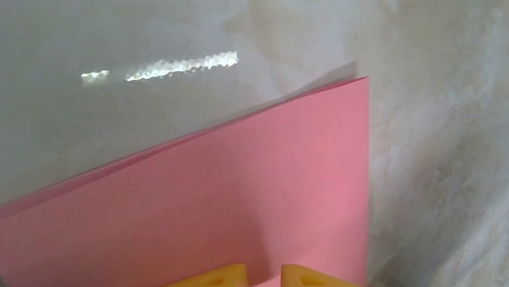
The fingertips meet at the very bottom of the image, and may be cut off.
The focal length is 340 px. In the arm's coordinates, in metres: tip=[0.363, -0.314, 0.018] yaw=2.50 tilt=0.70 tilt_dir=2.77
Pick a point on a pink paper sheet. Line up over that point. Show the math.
Pink paper sheet: at (263, 191)
Spot straight below the gripper: (256, 274)
Error right in the picture ≈ 0.002 m
Error up in the picture ≈ 0.026 m
Picture right, in the arm's axes = (cos(yaw), sin(yaw)) = (cos(2.50), sin(2.50)) = (-0.801, 0.598)
Picture up, in the arm's axes = (-sin(yaw), cos(yaw)) = (-0.598, -0.801)
Move = error right × picture right + error up × picture up = 0.002 × (-0.801, 0.598) + 0.026 × (-0.598, -0.801) = (-0.017, -0.020) m
Goal = tip + move = (0.363, -0.314) + (-0.017, -0.020) = (0.346, -0.334) m
Distance to move = √((-0.017)² + (-0.020)²) = 0.026 m
Already lined up (within 0.02 m)? 0.026 ≥ 0.02, so no
